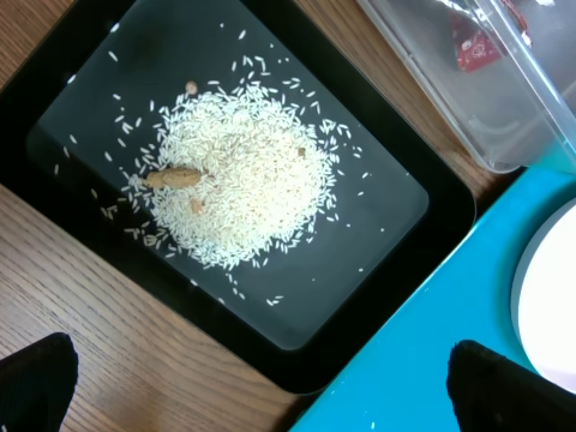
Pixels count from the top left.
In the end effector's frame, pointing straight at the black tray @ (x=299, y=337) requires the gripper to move down.
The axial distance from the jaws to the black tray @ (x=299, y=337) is 16 centimeters.
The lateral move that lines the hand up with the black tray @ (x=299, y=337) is 3 centimeters to the right.
